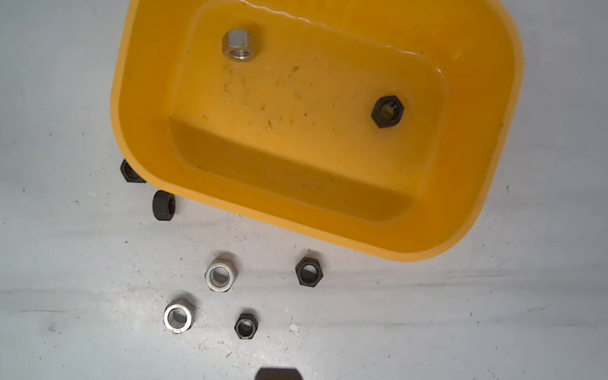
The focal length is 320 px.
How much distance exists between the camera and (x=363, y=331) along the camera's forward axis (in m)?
0.272

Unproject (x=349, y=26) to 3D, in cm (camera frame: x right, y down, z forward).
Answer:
(3.4, -11.9, 26.8)

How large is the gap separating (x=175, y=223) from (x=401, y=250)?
0.181 metres

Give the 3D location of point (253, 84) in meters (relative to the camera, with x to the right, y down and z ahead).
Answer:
(-0.042, -0.079, 0.266)

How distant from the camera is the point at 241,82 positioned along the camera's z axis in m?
0.266

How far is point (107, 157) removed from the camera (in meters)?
0.260

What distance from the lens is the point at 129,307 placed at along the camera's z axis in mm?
259

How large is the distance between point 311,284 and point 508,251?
0.556 feet

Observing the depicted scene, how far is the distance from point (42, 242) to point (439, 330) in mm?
350

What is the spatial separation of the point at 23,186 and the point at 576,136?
465mm

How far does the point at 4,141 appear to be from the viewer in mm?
255

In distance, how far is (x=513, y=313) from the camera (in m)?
0.281

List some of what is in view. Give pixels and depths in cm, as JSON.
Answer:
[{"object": "silver nut", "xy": [239, 45], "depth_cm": 24.3}, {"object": "black nut", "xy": [388, 110], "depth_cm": 27.0}]

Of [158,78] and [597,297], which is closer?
[158,78]

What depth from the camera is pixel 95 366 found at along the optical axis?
255mm

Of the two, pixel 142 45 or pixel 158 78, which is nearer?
pixel 142 45

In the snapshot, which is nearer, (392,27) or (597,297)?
(392,27)

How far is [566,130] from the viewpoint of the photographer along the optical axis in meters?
0.286
